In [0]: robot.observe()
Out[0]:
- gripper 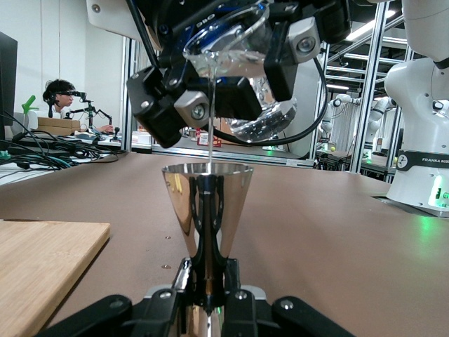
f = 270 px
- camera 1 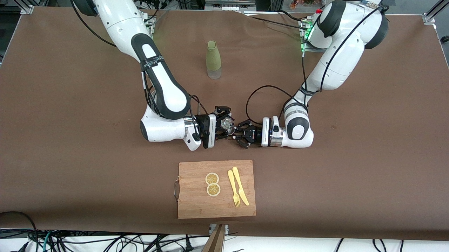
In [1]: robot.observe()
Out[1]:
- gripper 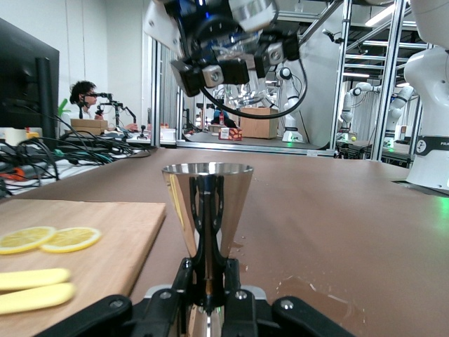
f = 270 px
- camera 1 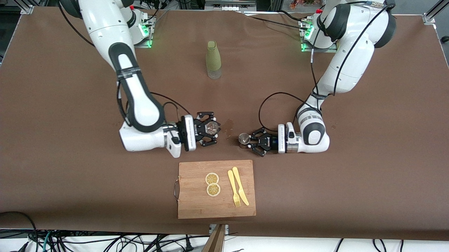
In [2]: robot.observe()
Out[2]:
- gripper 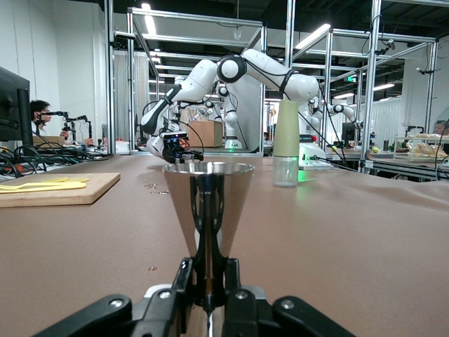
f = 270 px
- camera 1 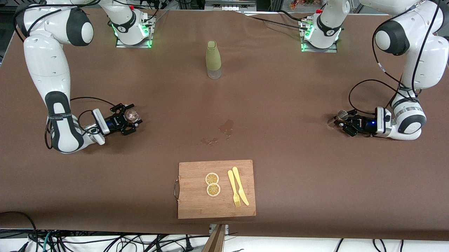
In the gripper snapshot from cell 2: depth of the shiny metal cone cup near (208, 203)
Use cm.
Around 12.4 cm.

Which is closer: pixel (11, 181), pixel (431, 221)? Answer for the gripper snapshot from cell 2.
Pixel (431, 221).

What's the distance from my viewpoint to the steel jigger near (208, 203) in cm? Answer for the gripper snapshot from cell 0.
Around 12.5 cm.

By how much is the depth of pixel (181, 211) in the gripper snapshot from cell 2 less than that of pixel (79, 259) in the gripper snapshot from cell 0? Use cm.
13.5 cm.

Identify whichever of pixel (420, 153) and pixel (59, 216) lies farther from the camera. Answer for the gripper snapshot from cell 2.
Pixel (420, 153).

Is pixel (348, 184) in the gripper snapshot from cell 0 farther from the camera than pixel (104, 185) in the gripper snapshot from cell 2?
Yes.

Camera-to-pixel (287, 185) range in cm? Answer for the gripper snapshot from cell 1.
Around 72.6 cm.

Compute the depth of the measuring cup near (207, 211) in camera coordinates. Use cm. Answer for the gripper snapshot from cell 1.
Around 12.6 cm.

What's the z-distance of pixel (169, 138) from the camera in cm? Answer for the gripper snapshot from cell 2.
Around 111.6 cm.

